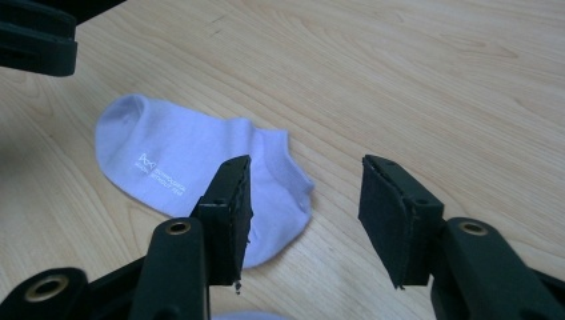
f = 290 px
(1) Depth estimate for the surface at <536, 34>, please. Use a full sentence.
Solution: The surface at <536, 34> sits 24.3 centimetres from the camera.
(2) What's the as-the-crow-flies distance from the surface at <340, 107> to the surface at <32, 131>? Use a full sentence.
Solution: From the surface at <340, 107> to the surface at <32, 131> it is 26.0 centimetres.
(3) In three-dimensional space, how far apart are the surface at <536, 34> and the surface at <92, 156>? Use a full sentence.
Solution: Measured in 3D, the distance from the surface at <536, 34> to the surface at <92, 156> is 37.4 centimetres.
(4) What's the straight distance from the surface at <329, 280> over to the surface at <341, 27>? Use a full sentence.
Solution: The distance separating the surface at <329, 280> and the surface at <341, 27> is roughly 23.5 centimetres.
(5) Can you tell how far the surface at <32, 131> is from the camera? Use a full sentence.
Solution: In this image, the depth of the surface at <32, 131> is roughly 24.6 centimetres.
